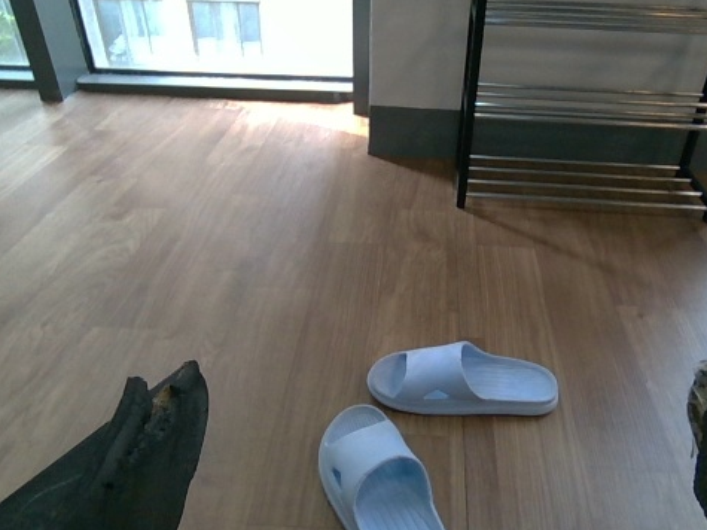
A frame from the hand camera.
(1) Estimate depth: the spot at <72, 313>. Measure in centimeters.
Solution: 91.8 centimeters.
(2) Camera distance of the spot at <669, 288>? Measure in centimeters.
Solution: 96.1 centimeters.
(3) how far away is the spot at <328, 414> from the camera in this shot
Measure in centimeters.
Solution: 74.6 centimeters.
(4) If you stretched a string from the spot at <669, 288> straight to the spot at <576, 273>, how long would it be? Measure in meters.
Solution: 0.151 meters.
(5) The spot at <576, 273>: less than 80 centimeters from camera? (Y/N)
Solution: N.
